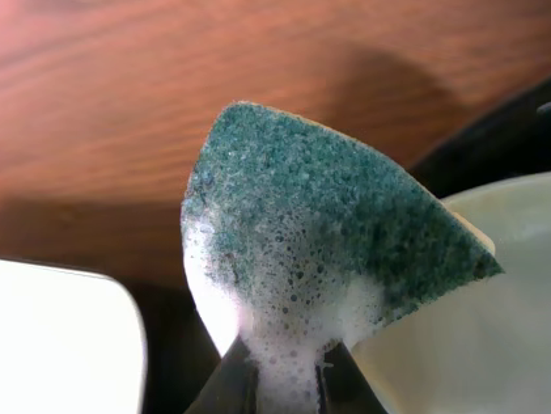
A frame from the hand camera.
measured depth of the foamy green sponge at <322, 244>:
8.2 cm
measured depth of the spot at <477, 267>:
8.7 cm
measured depth of the spot at <385, 93>:
13.8 cm
measured depth of the spot at <143, 88>:
19.8 cm
measured depth of the spot at <360, 322>:
8.5 cm
